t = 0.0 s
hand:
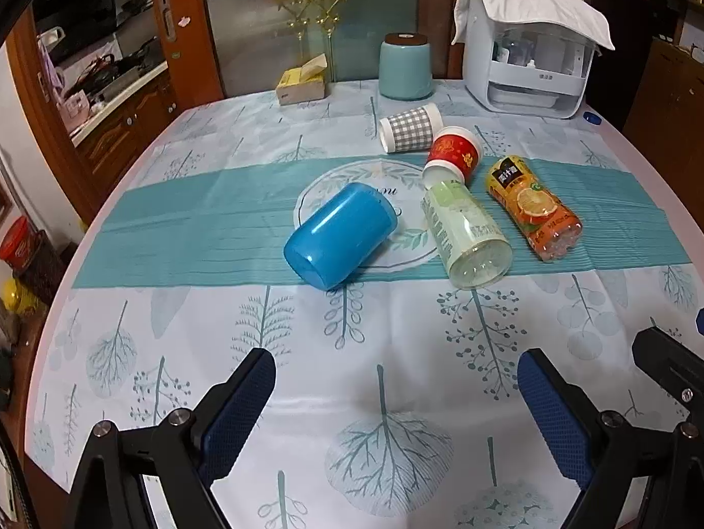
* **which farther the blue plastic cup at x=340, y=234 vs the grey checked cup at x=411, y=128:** The grey checked cup.
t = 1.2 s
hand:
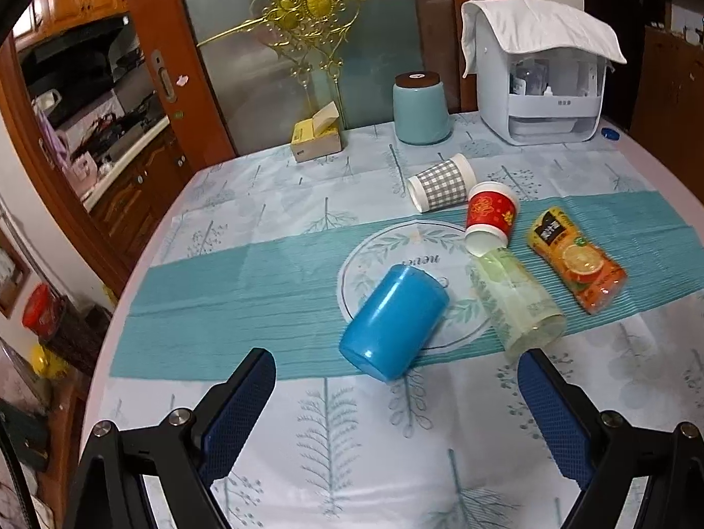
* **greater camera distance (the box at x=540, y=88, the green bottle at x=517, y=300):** The box.
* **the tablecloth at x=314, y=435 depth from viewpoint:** 26.2 centimeters.
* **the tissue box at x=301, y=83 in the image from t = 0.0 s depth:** 55.9 centimeters.
